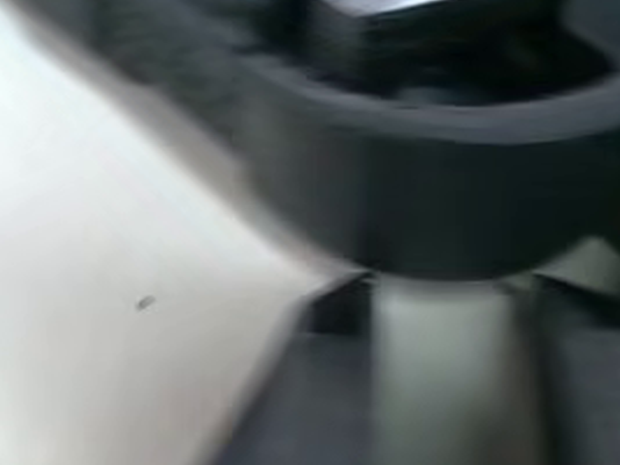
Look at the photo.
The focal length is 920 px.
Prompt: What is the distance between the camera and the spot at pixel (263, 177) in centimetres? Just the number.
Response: 8.9

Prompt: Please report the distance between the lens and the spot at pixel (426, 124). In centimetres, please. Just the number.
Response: 7.3

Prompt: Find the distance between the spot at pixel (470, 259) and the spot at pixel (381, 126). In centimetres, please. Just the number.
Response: 1.7

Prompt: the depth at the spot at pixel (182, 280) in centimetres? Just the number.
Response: 10.6

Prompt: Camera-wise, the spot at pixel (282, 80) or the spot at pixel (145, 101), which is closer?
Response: spot at pixel (282, 80)

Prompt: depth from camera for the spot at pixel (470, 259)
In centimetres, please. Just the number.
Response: 8.3

